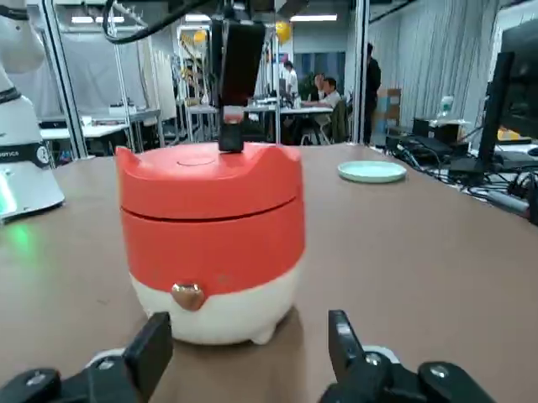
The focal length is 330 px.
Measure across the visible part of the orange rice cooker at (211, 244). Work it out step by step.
Real size ≈ 15.8 cm
Edge pixels: (126, 249), (304, 240)
Size in pixels = √((304 − 126)² + (249 − 240)²) = 178 px
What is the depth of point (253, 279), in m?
0.269
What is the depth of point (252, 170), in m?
0.246
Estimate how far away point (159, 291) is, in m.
0.275
